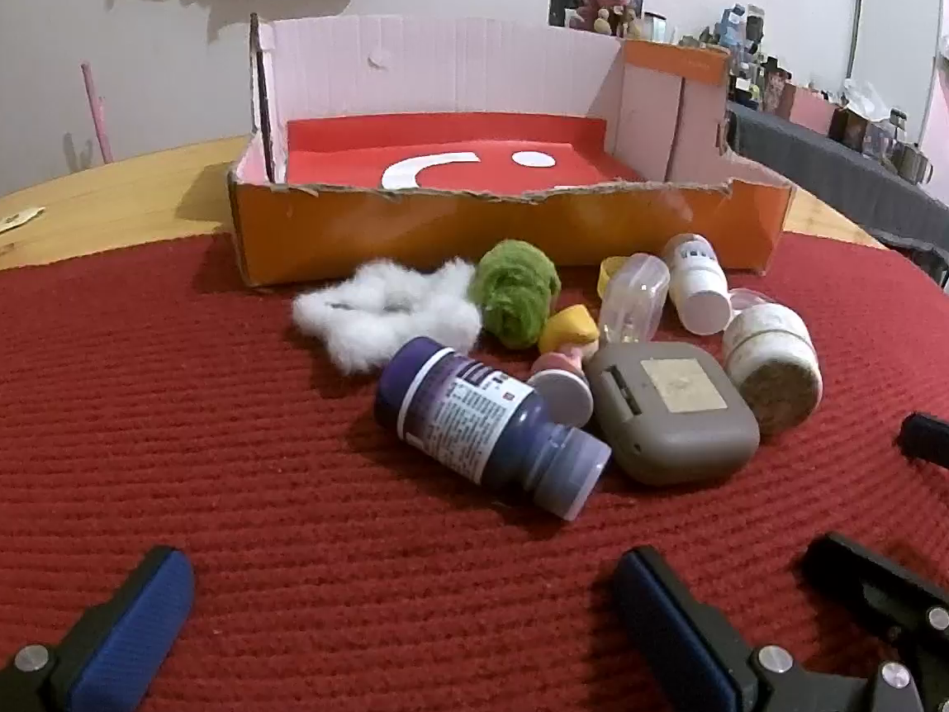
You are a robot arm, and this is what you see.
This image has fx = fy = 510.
Is the green plush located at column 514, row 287 wider than 10 millimeters across? Yes or no? Answer: yes
Answer right or left: where is the white jar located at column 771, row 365 relative to the cloth located at column 400, row 689 in the photo? Answer: right
right or left: where does the green plush have to go to get to the white jar? Answer: right
Tell me whether the box located at column 418, row 141 has to head closer to the camera or farther from the camera to reach the cloth located at column 400, row 689. Answer: closer
To put the box located at column 418, row 141 where the white jar is, should it go right or left in the photo? Answer: right
